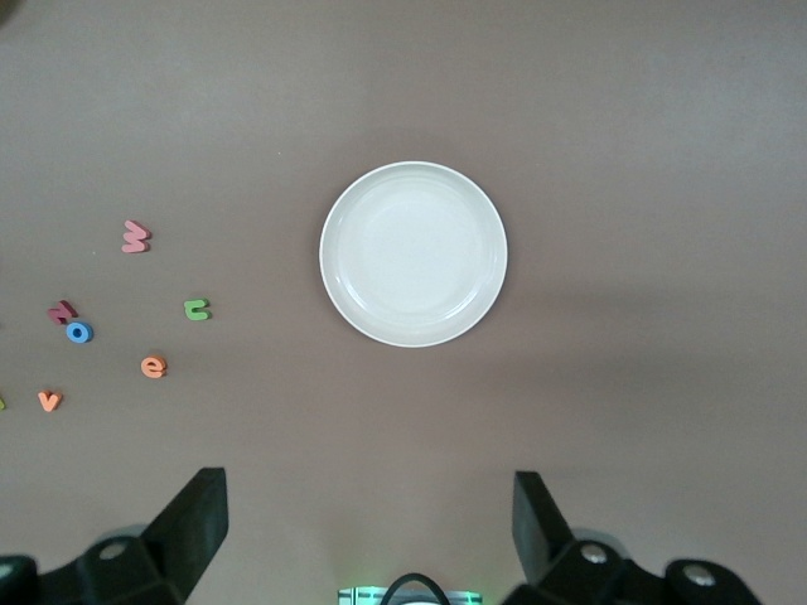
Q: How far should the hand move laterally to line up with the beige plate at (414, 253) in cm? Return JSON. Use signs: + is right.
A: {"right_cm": 2.3}
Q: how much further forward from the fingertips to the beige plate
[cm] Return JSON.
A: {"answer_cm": 38.4}
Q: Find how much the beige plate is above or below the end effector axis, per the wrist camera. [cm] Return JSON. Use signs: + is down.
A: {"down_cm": -7.1}
